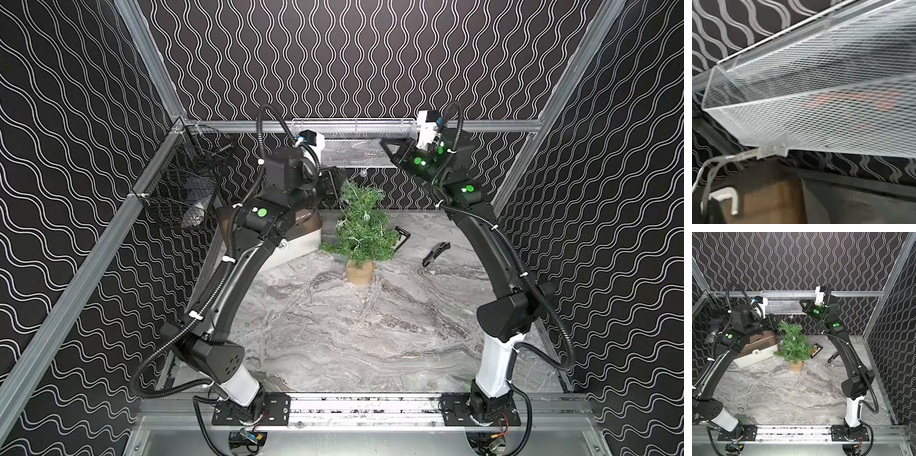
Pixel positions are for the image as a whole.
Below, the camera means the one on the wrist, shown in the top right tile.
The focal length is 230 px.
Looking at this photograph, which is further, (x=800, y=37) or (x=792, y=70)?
(x=792, y=70)

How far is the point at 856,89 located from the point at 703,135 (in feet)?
2.146

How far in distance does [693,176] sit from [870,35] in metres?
0.683

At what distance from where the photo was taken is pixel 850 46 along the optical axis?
1.083ft

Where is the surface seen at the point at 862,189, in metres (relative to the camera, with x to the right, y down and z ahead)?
(0.116, 0.160, 0.632)

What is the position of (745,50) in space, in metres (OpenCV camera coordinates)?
(-0.108, -0.112, 0.437)

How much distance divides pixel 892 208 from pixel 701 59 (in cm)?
48.9

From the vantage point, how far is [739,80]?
0.425 m

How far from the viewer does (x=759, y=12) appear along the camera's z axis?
36.7 centimetres

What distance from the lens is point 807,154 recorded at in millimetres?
688

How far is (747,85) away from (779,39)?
0.111 m

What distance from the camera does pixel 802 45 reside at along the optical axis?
33.0cm

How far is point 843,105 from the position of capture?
28.3cm

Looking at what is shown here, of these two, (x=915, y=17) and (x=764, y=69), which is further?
(x=764, y=69)

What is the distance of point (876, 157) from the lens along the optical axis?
582 millimetres

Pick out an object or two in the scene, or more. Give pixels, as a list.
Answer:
- wire (700,177)

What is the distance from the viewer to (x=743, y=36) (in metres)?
0.412

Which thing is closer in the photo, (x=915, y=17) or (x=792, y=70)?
(x=915, y=17)
